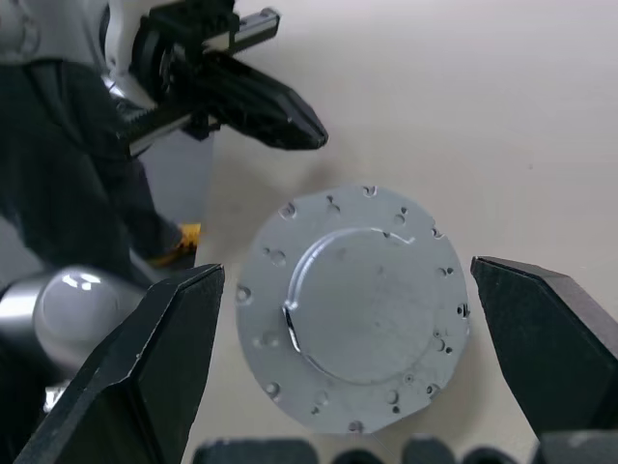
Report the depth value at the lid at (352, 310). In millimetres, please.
120
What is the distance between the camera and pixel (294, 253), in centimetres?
12.2
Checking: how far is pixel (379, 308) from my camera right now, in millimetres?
122
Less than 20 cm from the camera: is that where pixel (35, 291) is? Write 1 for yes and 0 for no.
0
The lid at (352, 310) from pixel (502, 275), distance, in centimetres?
4.7
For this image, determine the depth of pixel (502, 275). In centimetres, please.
8.8
